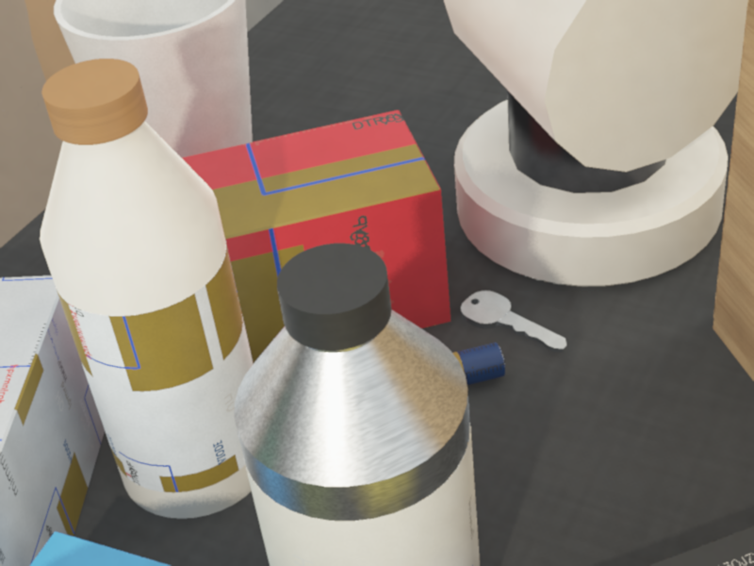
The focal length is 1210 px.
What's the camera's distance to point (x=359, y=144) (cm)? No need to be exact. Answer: 51
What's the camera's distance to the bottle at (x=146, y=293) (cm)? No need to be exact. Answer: 39
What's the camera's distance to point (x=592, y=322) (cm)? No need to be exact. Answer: 52
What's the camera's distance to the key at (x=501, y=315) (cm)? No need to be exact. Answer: 53
